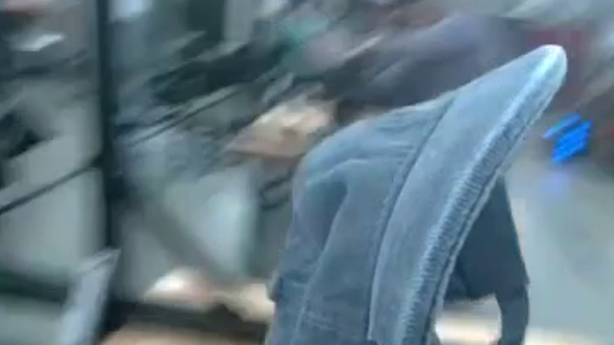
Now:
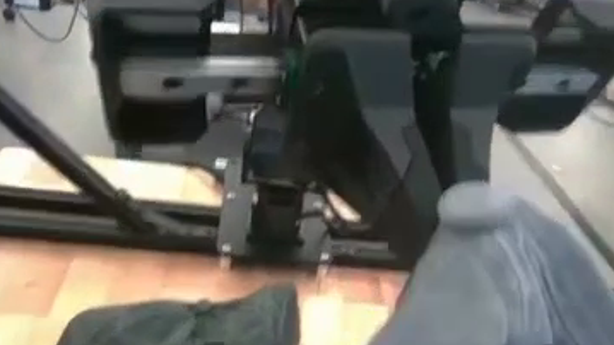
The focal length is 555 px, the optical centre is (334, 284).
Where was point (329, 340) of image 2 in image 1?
out of view
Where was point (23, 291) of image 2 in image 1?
out of view
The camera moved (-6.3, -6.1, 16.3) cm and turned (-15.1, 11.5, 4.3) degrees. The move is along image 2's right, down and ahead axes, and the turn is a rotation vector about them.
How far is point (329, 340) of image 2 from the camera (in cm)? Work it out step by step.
In image 1: out of view, so can't triangulate
Estimated depth ~ 54.3 cm
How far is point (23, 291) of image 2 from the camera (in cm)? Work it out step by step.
In image 1: out of view, so can't triangulate
Estimated depth ~ 51.8 cm
